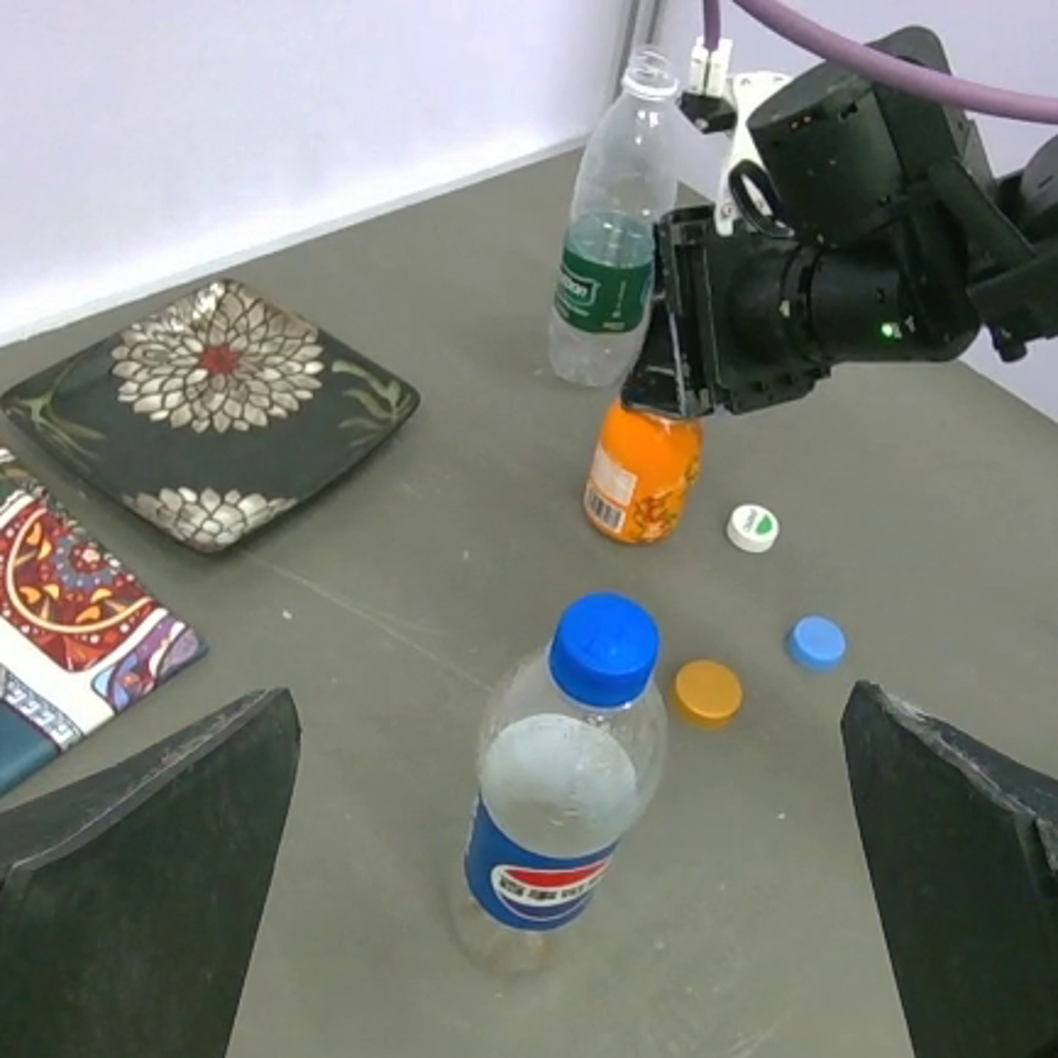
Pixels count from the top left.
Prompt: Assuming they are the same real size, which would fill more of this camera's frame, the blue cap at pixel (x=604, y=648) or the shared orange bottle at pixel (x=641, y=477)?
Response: the blue cap

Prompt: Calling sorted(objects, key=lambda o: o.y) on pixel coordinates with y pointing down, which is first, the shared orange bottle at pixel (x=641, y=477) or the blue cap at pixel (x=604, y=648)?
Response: the shared orange bottle

